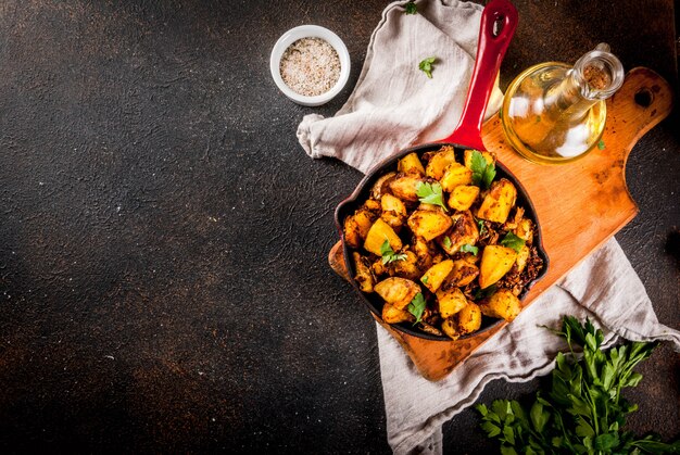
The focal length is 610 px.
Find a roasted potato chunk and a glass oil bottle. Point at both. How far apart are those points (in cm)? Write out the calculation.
Roasted potato chunk: at (429, 224), depth ≈ 52.0 cm
Glass oil bottle: at (561, 106), depth ≈ 58.3 cm
Offset across the image ≈ 17.5 cm
Depth offset = 58.3 - 52.0 = 6.3 cm
Straight-line distance = √(offset across the image² + depth offset²) = √(17.5² + 6.3²) = 18.6 cm
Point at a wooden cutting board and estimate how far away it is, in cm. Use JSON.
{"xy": [559, 204], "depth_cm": 64.6}
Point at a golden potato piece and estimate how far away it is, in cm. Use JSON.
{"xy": [397, 291], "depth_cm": 51.8}
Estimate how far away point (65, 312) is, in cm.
76.0
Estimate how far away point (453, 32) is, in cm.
71.4
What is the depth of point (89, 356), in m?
0.76
